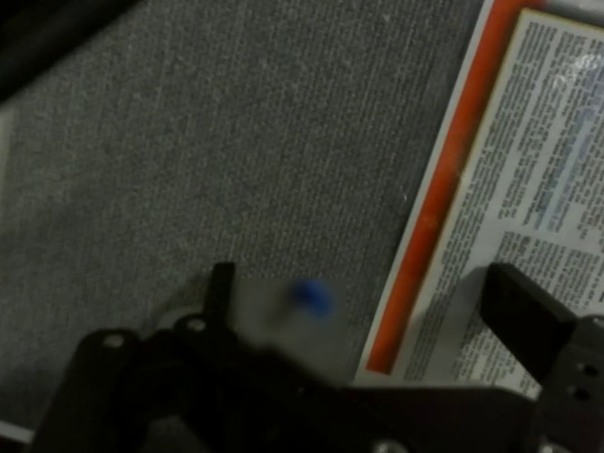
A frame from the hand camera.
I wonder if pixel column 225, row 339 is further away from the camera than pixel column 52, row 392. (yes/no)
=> no
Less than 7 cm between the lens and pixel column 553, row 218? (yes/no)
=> no
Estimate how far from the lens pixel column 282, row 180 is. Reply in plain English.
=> Pixel column 282, row 180 has a depth from the camera of 15.8 cm.
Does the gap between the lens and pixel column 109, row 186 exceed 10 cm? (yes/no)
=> yes
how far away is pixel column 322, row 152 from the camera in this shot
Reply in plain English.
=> As far as I can tell, pixel column 322, row 152 is 15.5 cm from the camera.
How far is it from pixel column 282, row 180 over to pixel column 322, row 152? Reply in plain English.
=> Straight-line distance, pixel column 282, row 180 to pixel column 322, row 152: 1.6 cm.
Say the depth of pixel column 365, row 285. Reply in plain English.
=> From the viewpoint of this photo, pixel column 365, row 285 is 16.5 cm away.
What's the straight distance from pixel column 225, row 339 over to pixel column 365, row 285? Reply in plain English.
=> A straight line from pixel column 225, row 339 to pixel column 365, row 285 would be 7.0 cm long.
